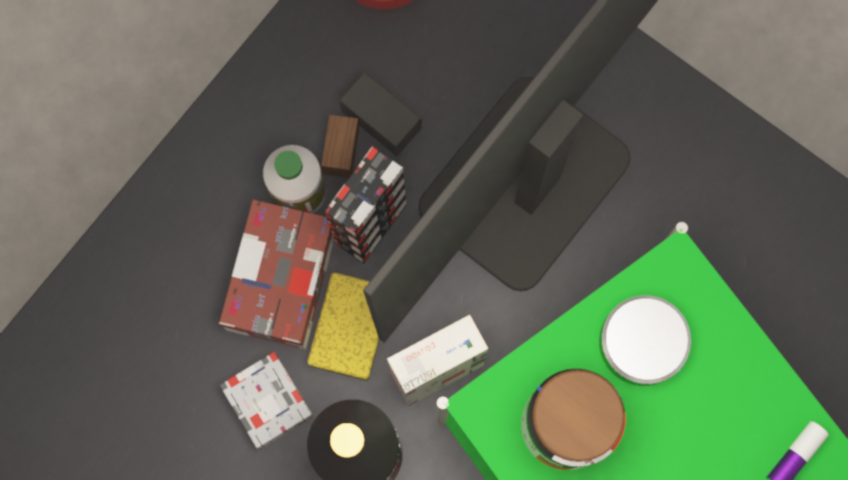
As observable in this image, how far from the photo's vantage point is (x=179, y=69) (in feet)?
8.765

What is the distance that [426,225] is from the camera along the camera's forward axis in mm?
1175

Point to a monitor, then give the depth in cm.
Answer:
(508, 151), 130.8 cm

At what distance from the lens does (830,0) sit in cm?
268.7

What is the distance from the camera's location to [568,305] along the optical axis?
163.4 centimetres

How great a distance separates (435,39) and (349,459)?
23.23 inches

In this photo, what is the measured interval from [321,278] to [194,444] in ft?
0.779

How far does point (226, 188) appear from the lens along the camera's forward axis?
1.664 meters

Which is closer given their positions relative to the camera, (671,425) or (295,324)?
(671,425)

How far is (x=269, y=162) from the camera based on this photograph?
5.141 ft

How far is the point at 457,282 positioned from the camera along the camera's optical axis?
1.640 metres

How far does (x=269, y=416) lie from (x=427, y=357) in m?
0.234

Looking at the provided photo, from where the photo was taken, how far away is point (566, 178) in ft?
5.423

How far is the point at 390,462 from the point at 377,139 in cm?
44.9

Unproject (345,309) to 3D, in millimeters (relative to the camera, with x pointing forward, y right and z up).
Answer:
(1609, -89, -79)

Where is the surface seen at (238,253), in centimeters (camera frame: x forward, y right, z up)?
(158.6, -20.8, -1.5)
